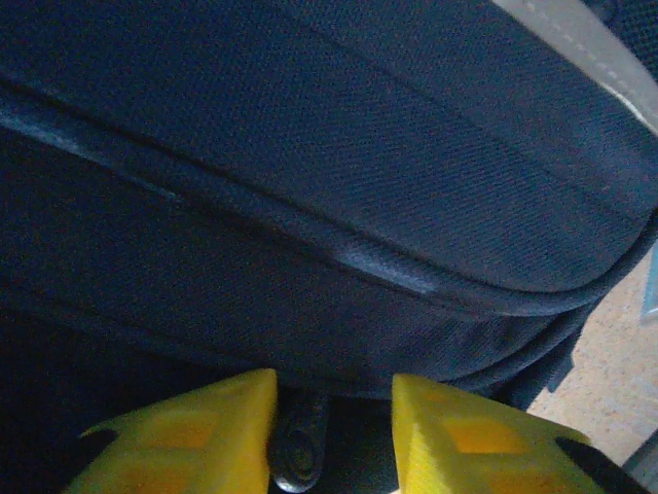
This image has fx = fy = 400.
[request] What's the depth of point x=161, y=289 in this frame? [cm]
[reply] Point x=161, y=289 has a depth from the camera of 7.8 centimetres.
[request] Depth of point x=319, y=362 from the viewer? [cm]
[reply] The estimated depth of point x=319, y=362 from the camera is 9.3 centimetres.
[request] Given point x=119, y=126 and point x=546, y=260, return the one closer to the camera.
[reply] Of point x=119, y=126 and point x=546, y=260, the camera is closer to point x=119, y=126.
[request] What depth would a depth sensor at the camera report for point x=134, y=379? [cm]
[reply] In this image, the depth of point x=134, y=379 is roughly 8.5 centimetres.
[request] distance from point x=134, y=379 to point x=502, y=183? [cm]
[reply] The Euclidean distance from point x=134, y=379 to point x=502, y=183 measures 9.0 centimetres.
